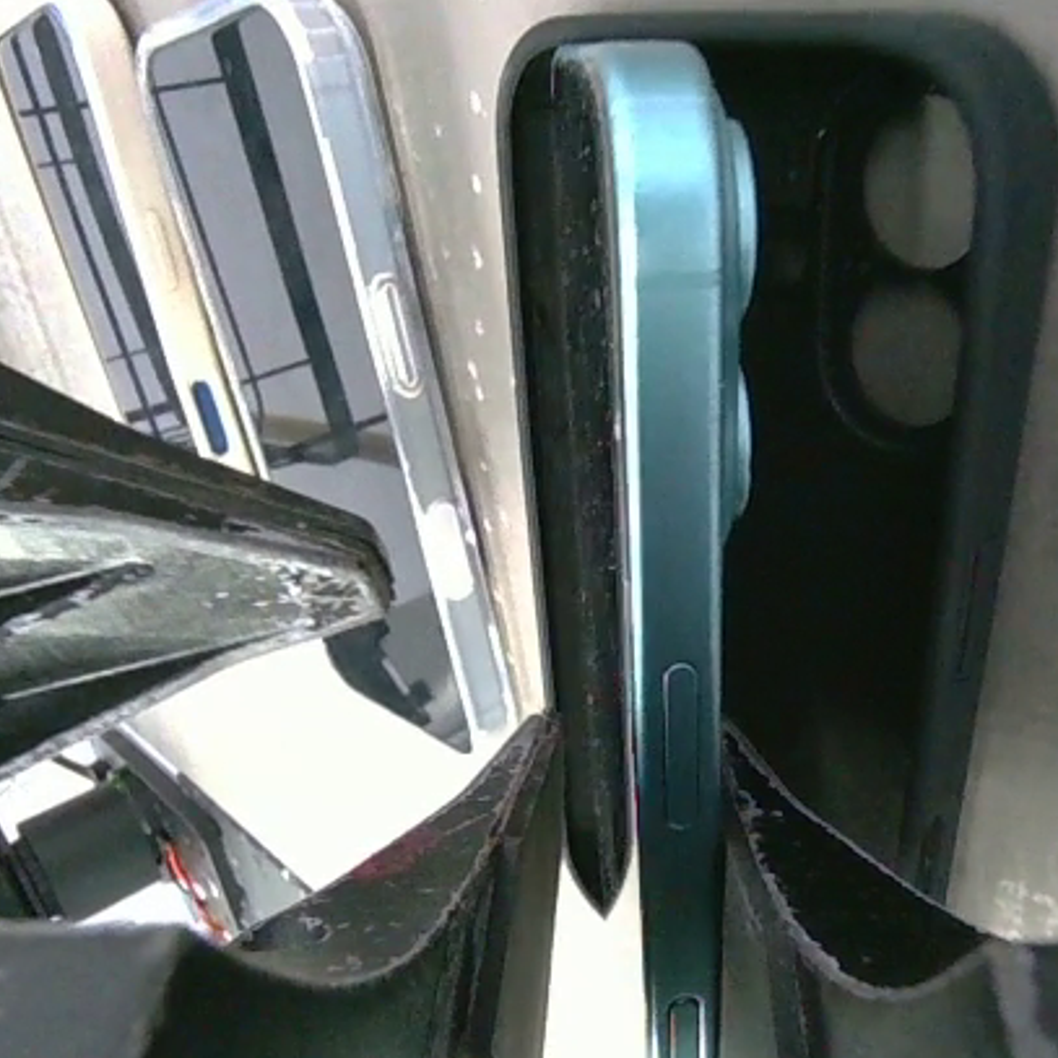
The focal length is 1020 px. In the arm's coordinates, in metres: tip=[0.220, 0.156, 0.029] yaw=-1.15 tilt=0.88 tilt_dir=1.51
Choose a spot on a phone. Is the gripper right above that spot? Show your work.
Phone: pixel (63, 55)
Where the gripper would land: (719, 684)
Gap right in the image ≈ -0.190 m
Gap up in the image ≈ 0.084 m
Image right, in the arm's axes = (cos(yaw), sin(yaw)) = (cos(-1.15), sin(-1.15)) = (0.408, -0.913)
Image up, in the arm's axes = (-sin(yaw), cos(yaw)) = (0.913, 0.408)
Move = gap right × image right + gap up × image up = -0.190 × (0.408, -0.913) + 0.084 × (0.913, 0.408) = (-0.001, 0.208) m
Goal = tip + move = (0.220, 0.156) + (-0.001, 0.208) = (0.219, 0.364) m
Length of the move = √((-0.001)² + 0.208²) = 0.208 m
Lined up (within 0.02 m)? 0.208 ≥ 0.02, so no
